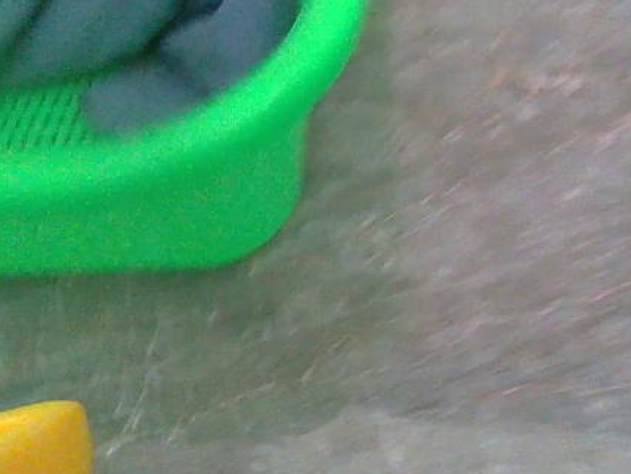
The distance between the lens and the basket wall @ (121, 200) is 118 millimeters.
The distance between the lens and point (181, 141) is 115 millimeters.
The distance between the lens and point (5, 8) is 256 millimeters.
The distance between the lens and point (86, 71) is 266 millimeters.
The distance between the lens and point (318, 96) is 127 millimeters.
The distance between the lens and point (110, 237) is 175 millimeters.
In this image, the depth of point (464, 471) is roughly 165 millimeters.
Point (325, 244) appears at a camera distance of 212 millimeters.
